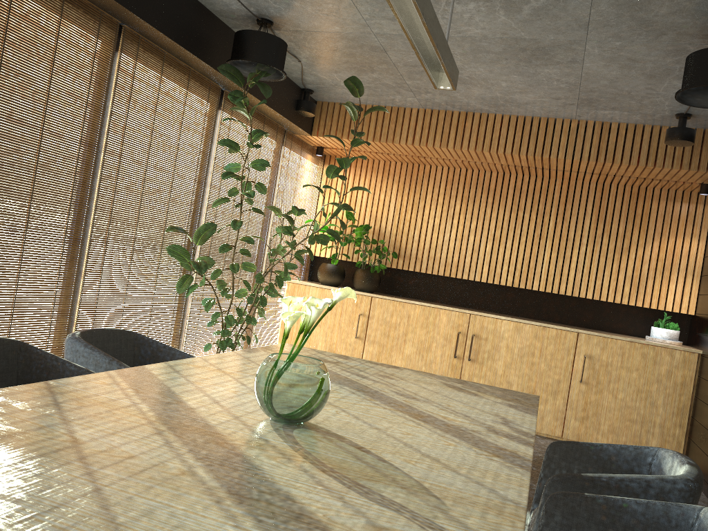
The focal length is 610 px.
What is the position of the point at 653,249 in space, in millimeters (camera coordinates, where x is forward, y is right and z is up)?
(7280, 3551, 193)

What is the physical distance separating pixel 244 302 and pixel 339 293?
4.78 m

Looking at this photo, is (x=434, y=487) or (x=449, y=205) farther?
(x=449, y=205)

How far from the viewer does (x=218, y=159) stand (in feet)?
19.9

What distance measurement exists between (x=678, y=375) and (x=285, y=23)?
537 cm

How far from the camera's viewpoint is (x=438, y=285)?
8239mm

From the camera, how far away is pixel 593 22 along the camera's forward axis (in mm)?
4249

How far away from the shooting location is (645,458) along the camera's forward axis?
300 centimetres

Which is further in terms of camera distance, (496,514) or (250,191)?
(250,191)

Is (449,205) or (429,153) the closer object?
(429,153)

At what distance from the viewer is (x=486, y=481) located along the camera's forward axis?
200 cm

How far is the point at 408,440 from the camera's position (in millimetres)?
2362

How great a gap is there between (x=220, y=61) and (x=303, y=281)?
11.1 ft

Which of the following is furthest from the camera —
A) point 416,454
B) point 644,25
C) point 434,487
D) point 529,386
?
point 529,386

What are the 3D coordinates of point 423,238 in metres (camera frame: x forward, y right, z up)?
(8.14, 0.92, 0.35)

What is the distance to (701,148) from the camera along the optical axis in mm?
6229

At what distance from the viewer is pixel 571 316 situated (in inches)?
303

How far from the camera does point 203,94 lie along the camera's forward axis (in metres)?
5.65

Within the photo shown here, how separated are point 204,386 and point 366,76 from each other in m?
4.35

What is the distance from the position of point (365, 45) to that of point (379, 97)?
153 centimetres

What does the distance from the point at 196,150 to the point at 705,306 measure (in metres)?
5.64

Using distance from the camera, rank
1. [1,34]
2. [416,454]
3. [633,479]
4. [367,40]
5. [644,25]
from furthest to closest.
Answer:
[367,40]
[644,25]
[1,34]
[633,479]
[416,454]

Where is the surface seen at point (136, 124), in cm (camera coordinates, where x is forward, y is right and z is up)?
(487, -173, 112)
